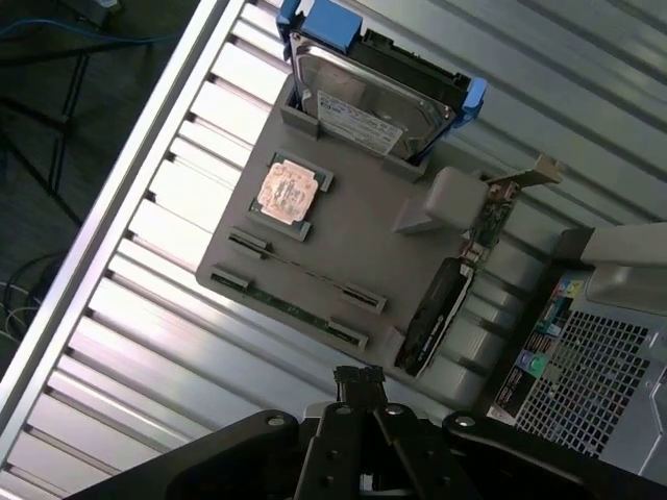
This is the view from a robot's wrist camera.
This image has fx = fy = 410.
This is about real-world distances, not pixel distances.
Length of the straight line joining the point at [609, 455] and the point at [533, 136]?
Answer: Estimated: 26.7 cm.
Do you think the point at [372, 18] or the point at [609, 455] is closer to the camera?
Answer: The nearer one is the point at [609, 455].
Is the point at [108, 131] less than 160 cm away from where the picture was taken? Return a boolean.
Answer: True
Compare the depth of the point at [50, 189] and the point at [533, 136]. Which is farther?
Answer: The point at [50, 189].
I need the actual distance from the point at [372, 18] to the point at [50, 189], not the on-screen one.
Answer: Looks like 100.9 cm.
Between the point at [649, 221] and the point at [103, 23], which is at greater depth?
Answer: That would be the point at [103, 23].
